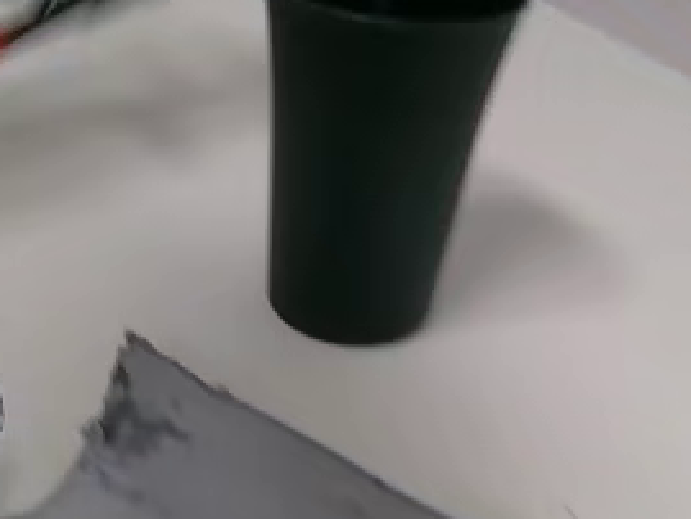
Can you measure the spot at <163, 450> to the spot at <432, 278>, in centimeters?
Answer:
13 cm
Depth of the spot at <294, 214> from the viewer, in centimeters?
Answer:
33 cm
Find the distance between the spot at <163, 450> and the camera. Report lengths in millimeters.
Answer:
259 mm
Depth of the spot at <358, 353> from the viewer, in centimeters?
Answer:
35 cm
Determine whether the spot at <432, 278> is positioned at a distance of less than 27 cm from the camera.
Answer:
No
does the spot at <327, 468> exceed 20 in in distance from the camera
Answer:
No
